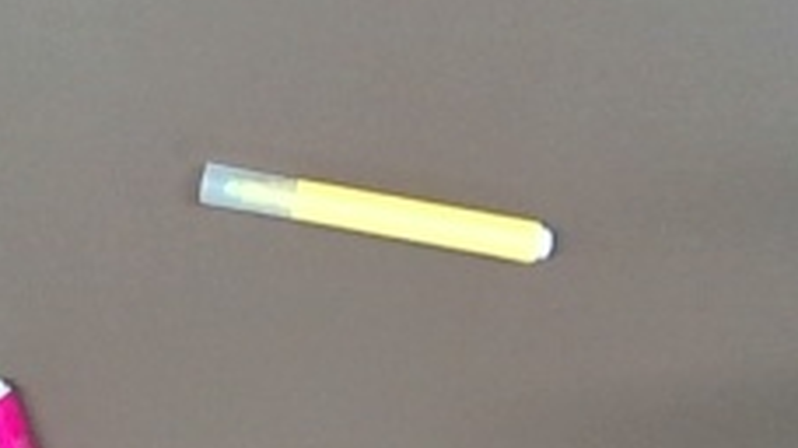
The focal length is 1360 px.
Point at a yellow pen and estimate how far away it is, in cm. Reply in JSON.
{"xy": [246, 190], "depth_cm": 50.6}
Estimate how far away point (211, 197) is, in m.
0.507
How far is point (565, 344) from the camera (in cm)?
52.2
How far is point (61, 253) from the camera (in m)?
0.518
